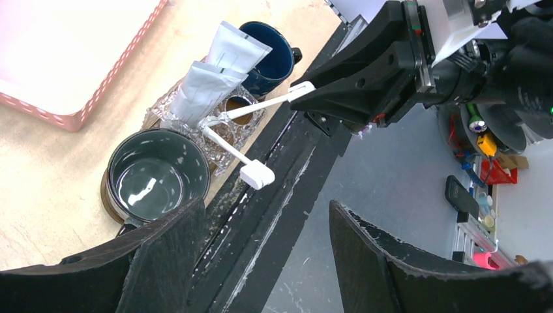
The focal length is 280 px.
- Need to know the nearer one: point 495,152 or point 301,229.
= point 301,229
- What depth does the camera see point 214,137 at? I need it in centimetres. Digits only.
= 29.2
- Find the real distance, not the image one, between point 361,201 and point 126,70. I need it in centimetres. Digits only.
= 45.0
- Which is farther from the spot the photo was taken from, point 433,227 or point 361,201?
= point 433,227
- What is the Euclidean distance between point 495,152 and point 525,238? I need it in centimetres. Digits only.
= 199.0
- Please report the distance between the lens and point 525,238. I need it in centimetres. Digits only.
= 213.1
